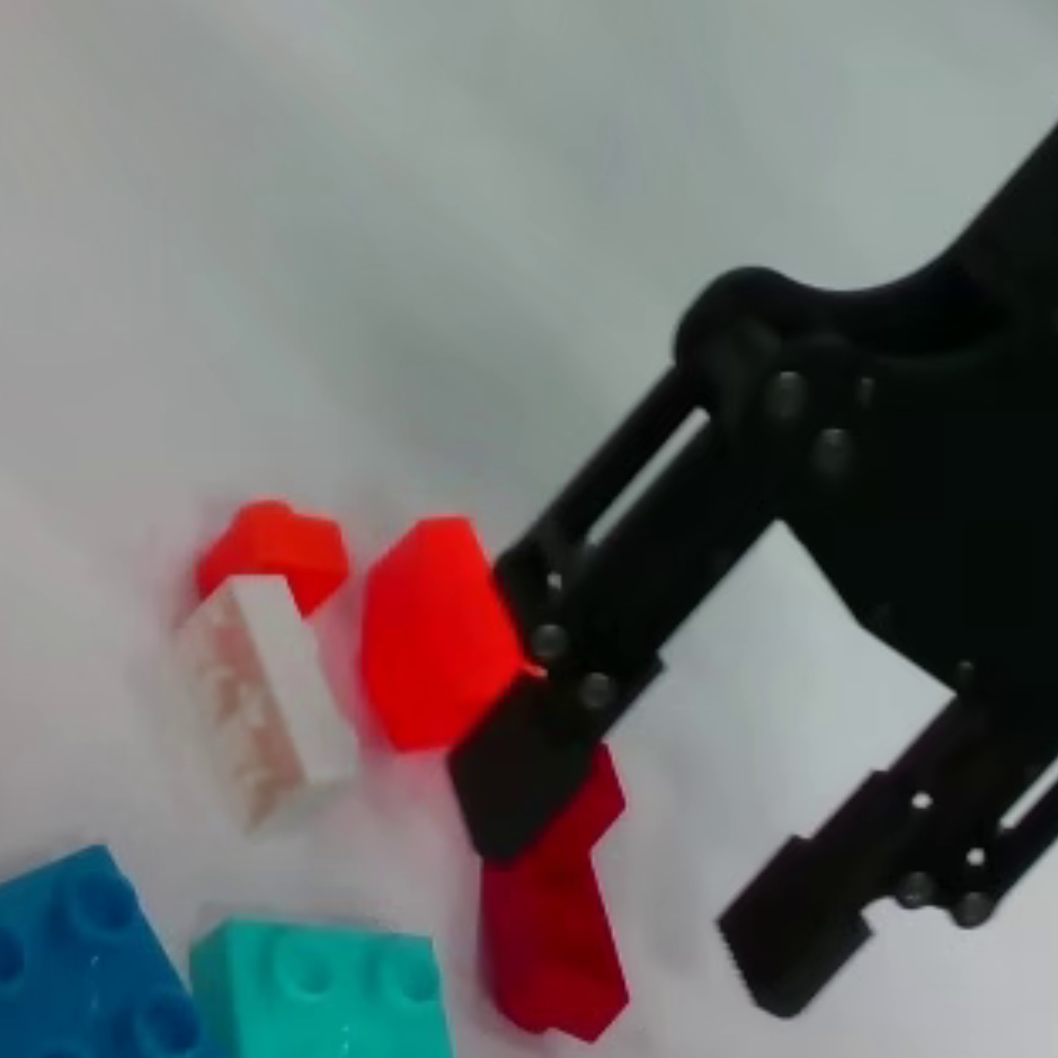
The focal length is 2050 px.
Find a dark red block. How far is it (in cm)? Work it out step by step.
Location: (556, 904)
Opposite edges: (481, 897), (599, 895)
Size in the image = √((599 − 481)² + (897 − 895)²) = 118 px
Physical size ≈ 1.7 cm
Distance from the camera = focal length × physical size / size in the image = 2050 × 1.7 / 118 = 29.5 cm
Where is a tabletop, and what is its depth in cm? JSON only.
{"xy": [556, 55], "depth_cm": 45.9}
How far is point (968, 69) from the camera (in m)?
0.627
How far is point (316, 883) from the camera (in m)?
0.274
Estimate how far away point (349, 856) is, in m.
0.281
